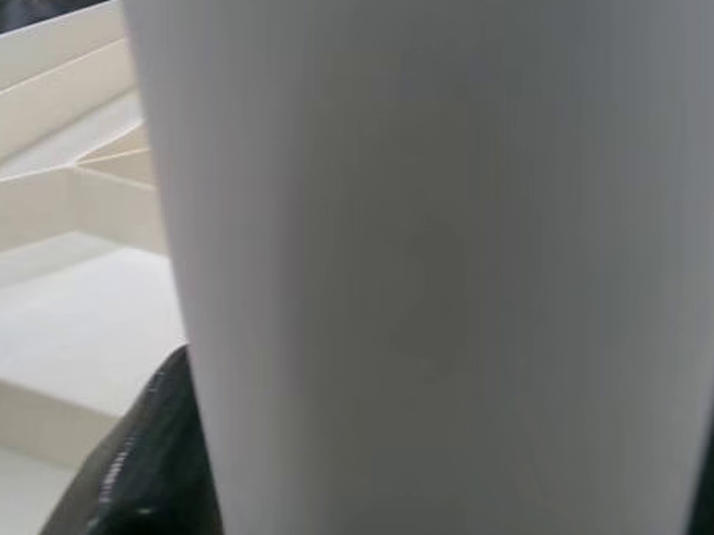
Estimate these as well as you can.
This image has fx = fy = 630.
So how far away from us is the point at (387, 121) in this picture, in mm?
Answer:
44 mm
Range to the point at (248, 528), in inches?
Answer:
2.5 in
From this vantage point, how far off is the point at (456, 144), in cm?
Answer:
4.4 cm
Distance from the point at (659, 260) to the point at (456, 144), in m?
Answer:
0.019 m
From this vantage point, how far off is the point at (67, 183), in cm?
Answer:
30.6 cm
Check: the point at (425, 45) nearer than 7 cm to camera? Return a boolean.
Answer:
true
